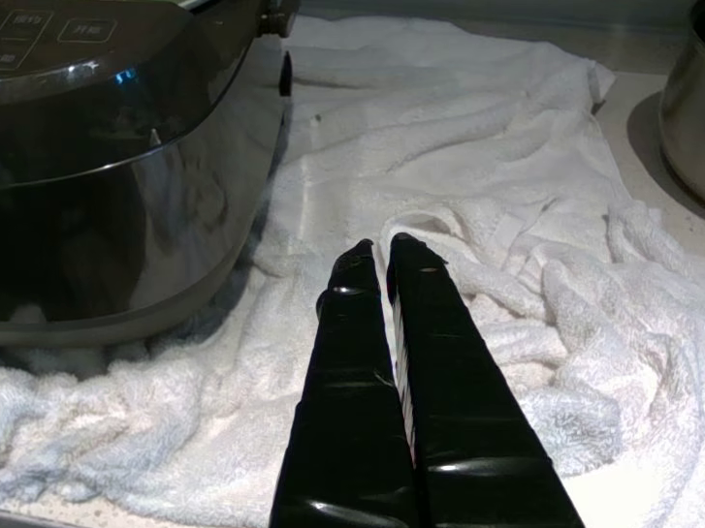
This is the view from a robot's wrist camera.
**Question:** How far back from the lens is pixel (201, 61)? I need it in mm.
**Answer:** 287 mm

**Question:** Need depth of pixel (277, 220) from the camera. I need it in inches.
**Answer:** 18.1 in

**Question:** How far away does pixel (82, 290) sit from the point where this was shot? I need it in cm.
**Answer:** 30.0 cm

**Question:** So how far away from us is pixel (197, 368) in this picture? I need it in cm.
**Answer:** 35.1 cm

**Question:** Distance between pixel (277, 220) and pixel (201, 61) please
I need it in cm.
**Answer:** 18.2 cm

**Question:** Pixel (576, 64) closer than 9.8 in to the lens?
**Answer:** No

